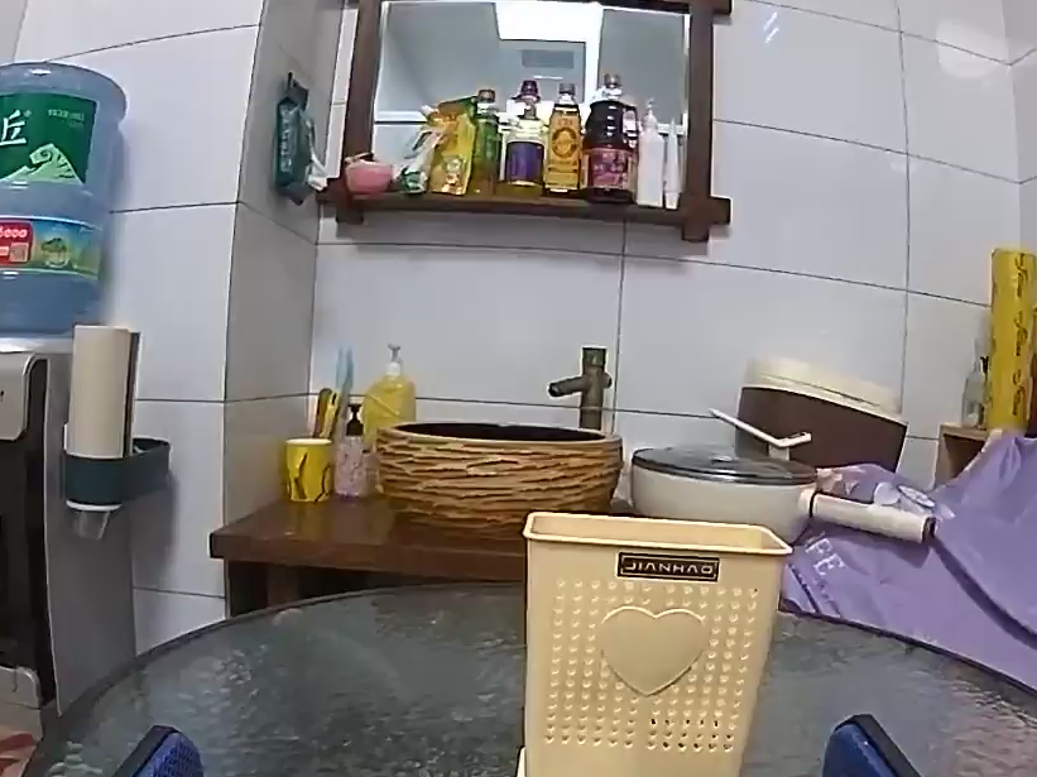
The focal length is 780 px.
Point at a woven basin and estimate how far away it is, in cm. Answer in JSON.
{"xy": [442, 471], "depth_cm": 106.5}
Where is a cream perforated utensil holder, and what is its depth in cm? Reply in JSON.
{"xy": [646, 620], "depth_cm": 40.0}
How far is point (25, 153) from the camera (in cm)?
79.7
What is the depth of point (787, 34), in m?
1.319
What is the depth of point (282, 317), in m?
1.285
